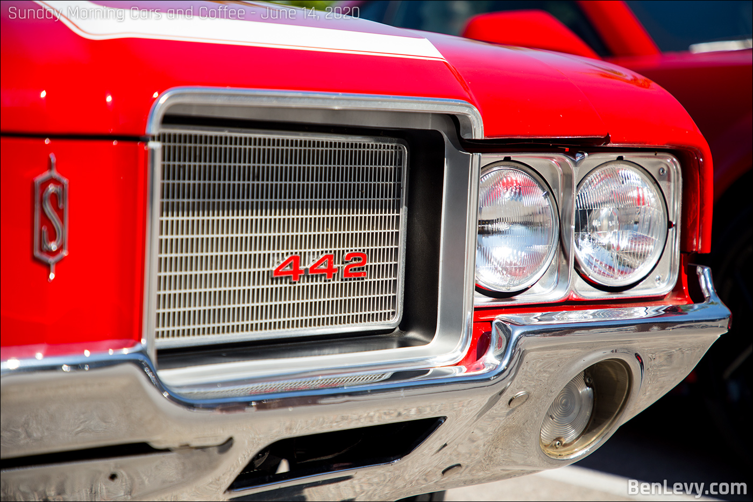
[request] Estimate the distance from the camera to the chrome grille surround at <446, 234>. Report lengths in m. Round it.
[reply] 1.2
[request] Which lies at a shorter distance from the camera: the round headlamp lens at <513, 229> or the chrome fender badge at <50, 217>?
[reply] chrome fender badge
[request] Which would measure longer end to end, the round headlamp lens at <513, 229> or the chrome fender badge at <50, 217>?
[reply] round headlamp lens
